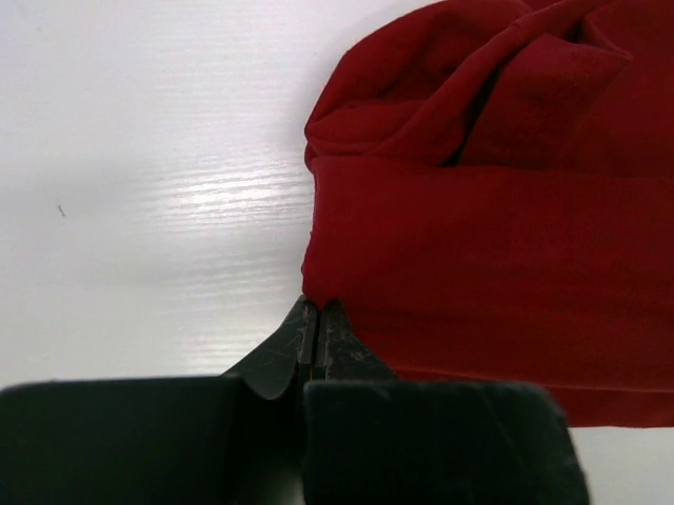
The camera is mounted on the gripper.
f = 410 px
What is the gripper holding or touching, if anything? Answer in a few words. The edge of a red cloth
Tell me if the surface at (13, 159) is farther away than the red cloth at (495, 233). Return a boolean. true
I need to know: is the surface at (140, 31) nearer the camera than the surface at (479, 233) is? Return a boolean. false
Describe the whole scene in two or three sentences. A deep red piece of fabric lies partly folded and bunched on a white surface, filling much of the right side of the view. The dark jaws of a gripper come in from the bottom and meet at the fabric's left edge. Light reflects off the white surface on the left, where there is also a small dark mark.
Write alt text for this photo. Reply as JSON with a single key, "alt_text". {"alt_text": "A robot gripper's dark jaws at the edge of a folded red cloth on a shiny white surface"}
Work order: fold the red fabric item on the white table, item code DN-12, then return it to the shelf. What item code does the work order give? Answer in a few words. DN-12
